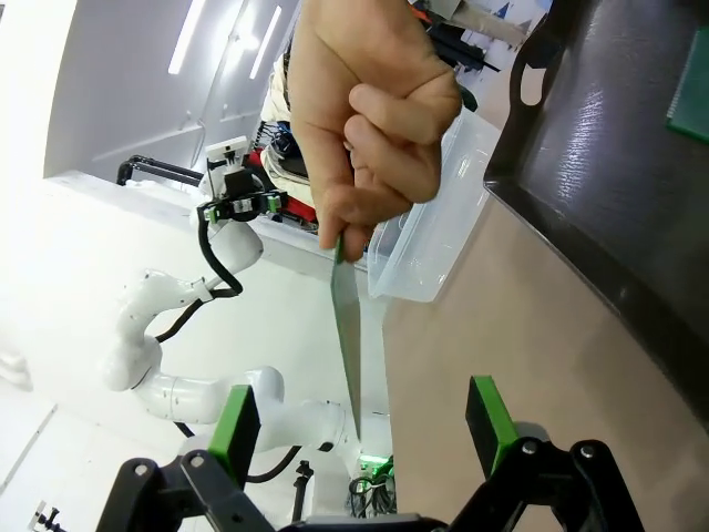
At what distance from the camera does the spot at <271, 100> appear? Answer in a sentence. The estimated depth of the spot at <271, 100> from the camera is 1.690 m.
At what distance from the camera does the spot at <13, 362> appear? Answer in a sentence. The estimated depth of the spot at <13, 362> from the camera is 2.129 m.
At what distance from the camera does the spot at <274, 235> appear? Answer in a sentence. The estimated depth of the spot at <274, 235> from the camera is 2.093 m.
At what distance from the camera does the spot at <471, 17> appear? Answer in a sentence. The estimated depth of the spot at <471, 17> from the camera is 2.385 m.
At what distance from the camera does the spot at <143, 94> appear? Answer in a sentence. The estimated depth of the spot at <143, 94> from the camera is 2.389 m.
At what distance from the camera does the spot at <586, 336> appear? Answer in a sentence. The estimated depth of the spot at <586, 336> from the camera is 0.279 m.
